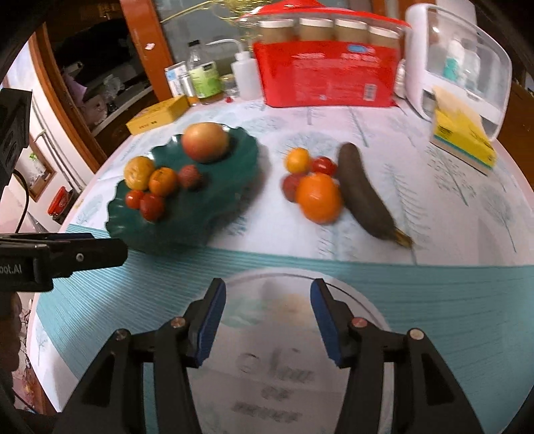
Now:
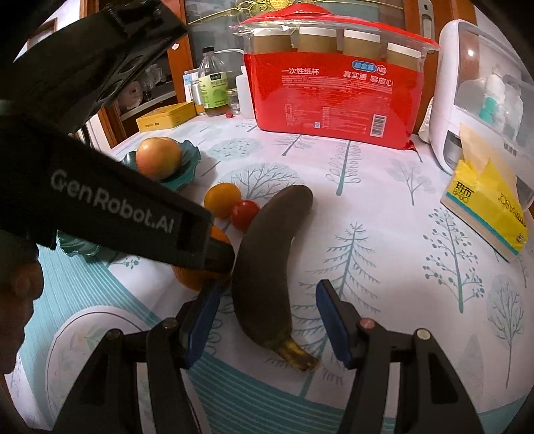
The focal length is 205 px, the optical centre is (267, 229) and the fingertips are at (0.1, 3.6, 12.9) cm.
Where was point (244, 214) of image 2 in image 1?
[329, 167]
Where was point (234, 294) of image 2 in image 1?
[356, 215]
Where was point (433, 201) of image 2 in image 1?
[425, 142]
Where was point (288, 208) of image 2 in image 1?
[356, 157]
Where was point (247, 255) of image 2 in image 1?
[353, 190]
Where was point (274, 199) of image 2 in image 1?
[343, 153]
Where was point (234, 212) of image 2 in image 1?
[321, 166]
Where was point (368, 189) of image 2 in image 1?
[382, 140]
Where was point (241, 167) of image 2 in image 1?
[283, 138]
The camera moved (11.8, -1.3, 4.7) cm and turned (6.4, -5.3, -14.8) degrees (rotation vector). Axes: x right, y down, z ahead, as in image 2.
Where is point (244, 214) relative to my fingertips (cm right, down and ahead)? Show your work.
In image 1: (329, 167)
Lens distortion: small
With the camera's turn undone = (329, 167) rotated by (-6.4, 5.3, 14.8) degrees = (360, 210)
Parallax in x = 360 - 244 = 116 px
Pixels from centre = 360 - 267 = 93 px
Depth = (focal length * move right - pixels from centre * move ahead) / parallax = (205 * 11.8 - 93 * 4.7) / 116 = (2419 - 437.1) / 116 = 1981.9 / 116 = 17.1 cm
Right of the camera = (x - centre x) * depth / focal length = (244 - 267) * 17.1 / 205 = -1.9 cm
Down from the camera = (y - centre y) * depth / focal length = (214 - 229) * 17.1 / 205 = -1.3 cm
From the fingertips = (right, down, depth) - fingertips = (-1.9, -1.3, 17.1) - (0.1, 3.6, 12.9) = (-2.0, -4.9, 4.2) cm
If I closed now, would that point be between the fingertips? no
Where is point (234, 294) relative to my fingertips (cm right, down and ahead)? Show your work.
In image 1: (356, 215)
Lens distortion: too large to triangulate
Depth ~ 11.8 cm
Right of the camera ~ -2.0 cm
Down from the camera ~ 3.9 cm
From the fingertips = (right, down, depth) - fingertips = (-2.0, 3.9, 11.8) - (0.1, 3.6, 12.9) = (-2.1, 0.3, -1.1) cm
If I closed now, would that point be between the fingertips? maybe
